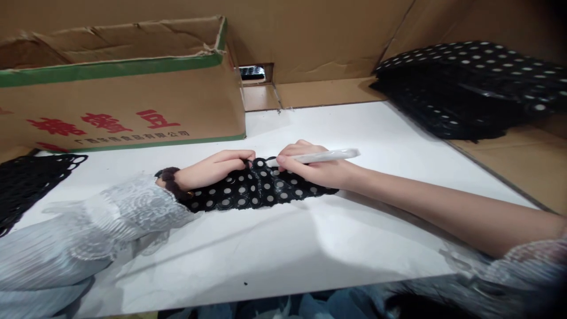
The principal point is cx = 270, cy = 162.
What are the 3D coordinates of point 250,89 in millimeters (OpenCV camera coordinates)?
(-61, -295, 425)

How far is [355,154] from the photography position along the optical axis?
0.132 meters

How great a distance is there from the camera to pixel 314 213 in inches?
7.30

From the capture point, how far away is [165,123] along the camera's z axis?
226 millimetres

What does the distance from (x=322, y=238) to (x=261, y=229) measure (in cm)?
7.5

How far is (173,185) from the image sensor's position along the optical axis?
165 mm

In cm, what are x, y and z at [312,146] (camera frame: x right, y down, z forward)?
(5.0, -2.5, 17.0)

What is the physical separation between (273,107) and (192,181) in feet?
1.015

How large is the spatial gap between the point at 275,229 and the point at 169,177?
15.4 centimetres

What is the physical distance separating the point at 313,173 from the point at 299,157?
0.031 meters

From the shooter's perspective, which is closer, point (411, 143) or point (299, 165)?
point (299, 165)

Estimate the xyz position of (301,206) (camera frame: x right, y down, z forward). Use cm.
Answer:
(4.1, 8.1, 19.2)

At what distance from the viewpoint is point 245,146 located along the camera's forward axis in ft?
0.906

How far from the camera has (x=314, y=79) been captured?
426 mm

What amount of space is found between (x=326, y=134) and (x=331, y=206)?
0.188 meters

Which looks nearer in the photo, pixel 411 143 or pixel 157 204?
pixel 157 204

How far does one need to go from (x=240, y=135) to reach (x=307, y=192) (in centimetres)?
18.5

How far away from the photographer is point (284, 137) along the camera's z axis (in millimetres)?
293

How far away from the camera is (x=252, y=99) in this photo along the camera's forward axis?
38.4 centimetres

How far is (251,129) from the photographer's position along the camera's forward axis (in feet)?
1.029
